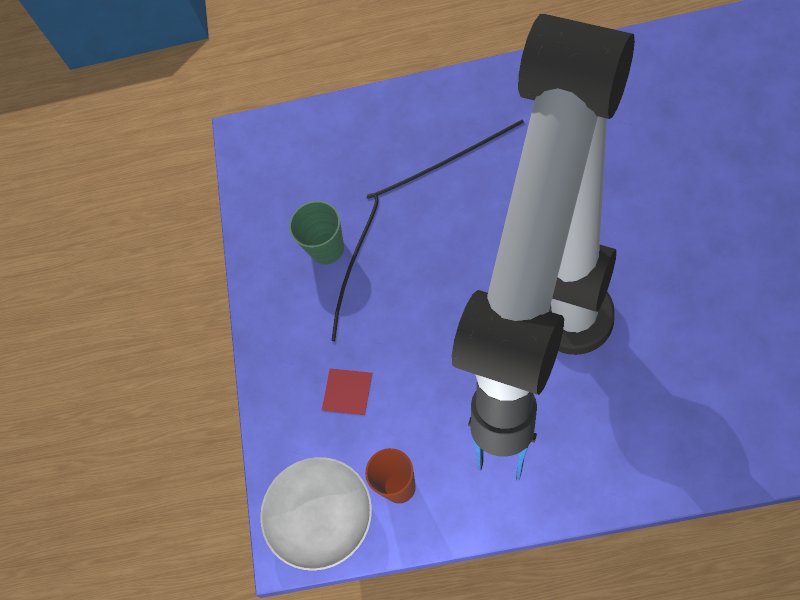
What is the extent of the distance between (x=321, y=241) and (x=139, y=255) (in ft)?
3.301

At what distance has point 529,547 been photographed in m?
1.671

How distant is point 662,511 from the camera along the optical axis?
164.4cm

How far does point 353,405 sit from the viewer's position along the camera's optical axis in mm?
1784

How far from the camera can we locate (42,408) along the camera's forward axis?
2.653 m

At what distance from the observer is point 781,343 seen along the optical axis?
5.623 feet

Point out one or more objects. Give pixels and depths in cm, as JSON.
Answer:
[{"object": "cup", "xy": [318, 230], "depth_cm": 190.1}]

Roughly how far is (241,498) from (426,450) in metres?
0.869

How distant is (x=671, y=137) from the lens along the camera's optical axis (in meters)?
1.883

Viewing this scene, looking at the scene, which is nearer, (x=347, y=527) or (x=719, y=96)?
(x=347, y=527)

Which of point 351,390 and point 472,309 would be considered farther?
point 351,390

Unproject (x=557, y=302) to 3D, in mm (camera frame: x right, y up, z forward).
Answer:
(232, -4, 1655)

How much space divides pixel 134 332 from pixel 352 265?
99.4 cm

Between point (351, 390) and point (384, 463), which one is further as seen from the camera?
point (351, 390)

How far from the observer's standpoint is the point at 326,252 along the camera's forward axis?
1.839 m

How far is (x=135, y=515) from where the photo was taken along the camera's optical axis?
2.510 meters

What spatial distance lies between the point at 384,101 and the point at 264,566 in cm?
83.5

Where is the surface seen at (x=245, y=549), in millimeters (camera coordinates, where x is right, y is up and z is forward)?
(-336, -542, 2439)
